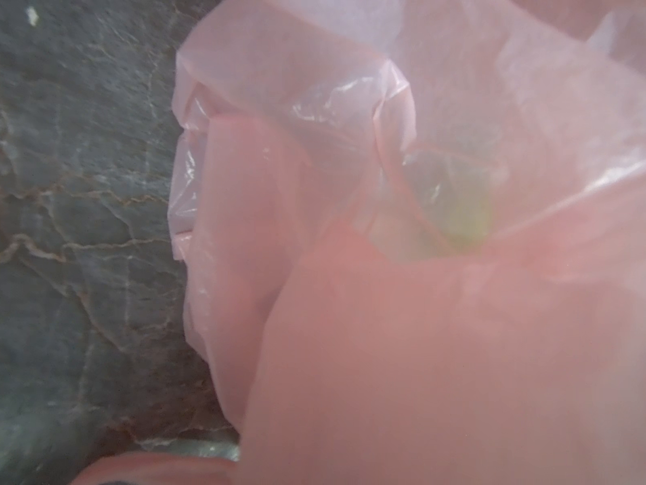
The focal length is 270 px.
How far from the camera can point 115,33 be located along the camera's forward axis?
0.347 feet

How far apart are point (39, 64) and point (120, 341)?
0.306ft

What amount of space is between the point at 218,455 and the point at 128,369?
4.7 cm

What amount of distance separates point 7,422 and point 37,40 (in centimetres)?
11.7

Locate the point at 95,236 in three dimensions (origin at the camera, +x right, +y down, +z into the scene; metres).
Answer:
(-0.081, -0.002, 0.099)

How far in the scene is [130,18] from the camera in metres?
0.108

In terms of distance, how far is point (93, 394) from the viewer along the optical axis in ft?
0.312

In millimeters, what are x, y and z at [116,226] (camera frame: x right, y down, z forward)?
(-75, -5, 101)

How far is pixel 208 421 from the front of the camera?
0.360 feet

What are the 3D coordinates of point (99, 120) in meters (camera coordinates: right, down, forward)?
(-0.082, -0.042, 0.102)

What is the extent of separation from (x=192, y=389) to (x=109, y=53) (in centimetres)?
12.4

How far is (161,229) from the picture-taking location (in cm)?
10.8

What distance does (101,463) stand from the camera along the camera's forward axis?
9.2cm

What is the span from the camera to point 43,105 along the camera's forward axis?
0.312 ft

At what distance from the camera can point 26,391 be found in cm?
8.8

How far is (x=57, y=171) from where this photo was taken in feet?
0.313

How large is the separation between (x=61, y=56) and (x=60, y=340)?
9.2 centimetres

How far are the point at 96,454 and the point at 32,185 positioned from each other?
87 mm
